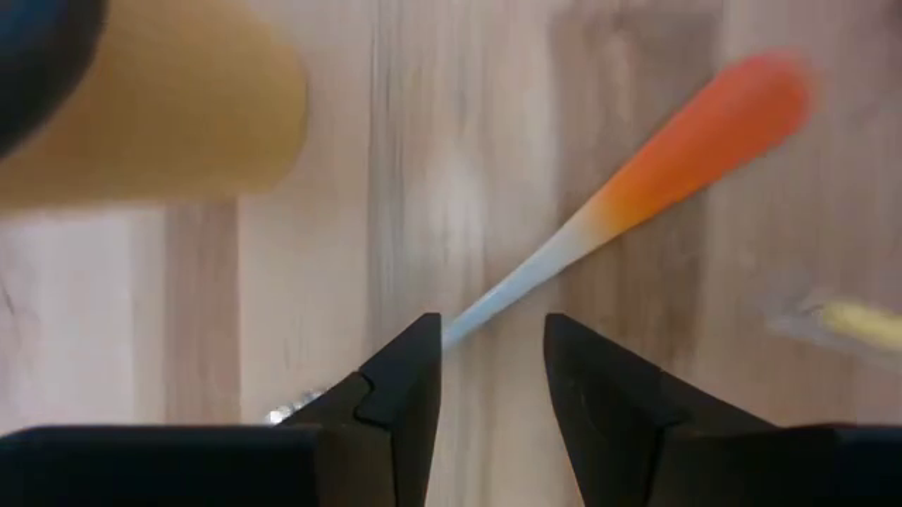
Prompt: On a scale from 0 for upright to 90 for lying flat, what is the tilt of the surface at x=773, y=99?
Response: About 79°

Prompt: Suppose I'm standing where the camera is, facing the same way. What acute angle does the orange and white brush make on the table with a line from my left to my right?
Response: About 37°

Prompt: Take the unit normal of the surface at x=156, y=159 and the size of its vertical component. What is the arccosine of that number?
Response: About 83°

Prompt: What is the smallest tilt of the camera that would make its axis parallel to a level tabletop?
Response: About 74°

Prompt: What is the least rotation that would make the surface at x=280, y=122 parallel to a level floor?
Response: About 87°

